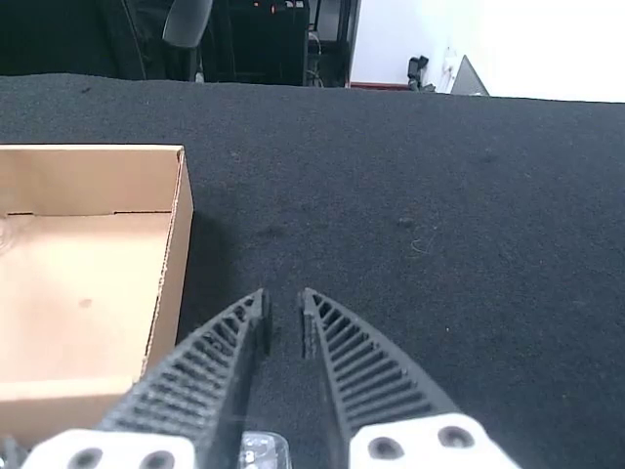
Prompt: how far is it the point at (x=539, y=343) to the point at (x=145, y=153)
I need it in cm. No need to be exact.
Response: It comes to 24 centimeters.

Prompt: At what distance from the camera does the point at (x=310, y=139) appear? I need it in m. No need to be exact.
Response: I'd estimate 0.34 meters.

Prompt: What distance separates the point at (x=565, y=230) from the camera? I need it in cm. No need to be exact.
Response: It's roughly 29 centimeters from the lens.

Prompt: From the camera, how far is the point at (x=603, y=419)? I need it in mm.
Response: It's about 211 millimeters away.

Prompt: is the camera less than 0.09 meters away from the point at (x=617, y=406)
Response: No.

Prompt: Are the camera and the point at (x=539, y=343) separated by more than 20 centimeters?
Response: Yes.

